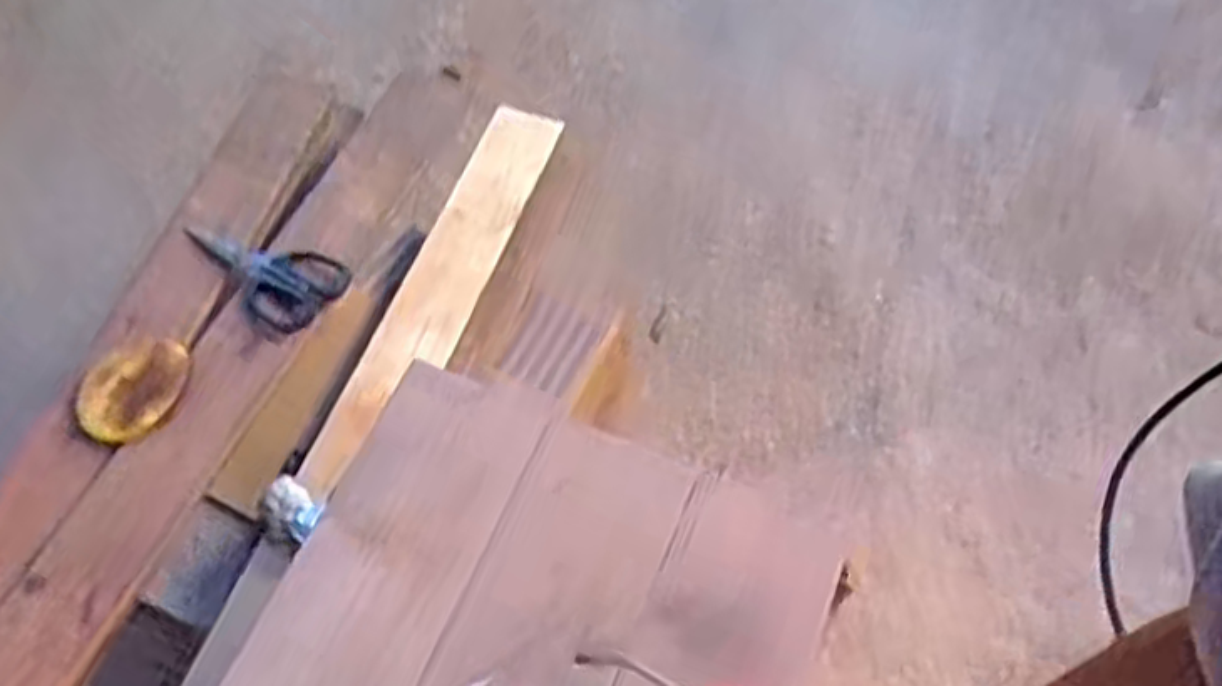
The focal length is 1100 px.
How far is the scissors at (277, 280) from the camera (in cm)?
97.5
